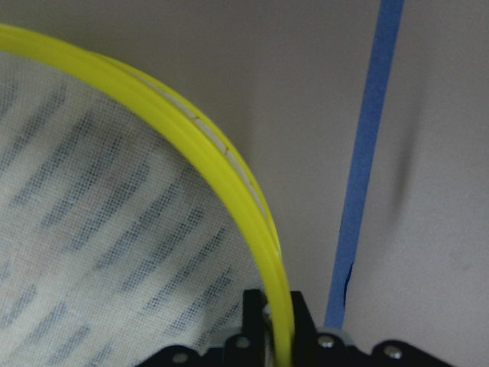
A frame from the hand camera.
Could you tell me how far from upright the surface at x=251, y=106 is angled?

90 deg

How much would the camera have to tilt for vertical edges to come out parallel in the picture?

77 deg

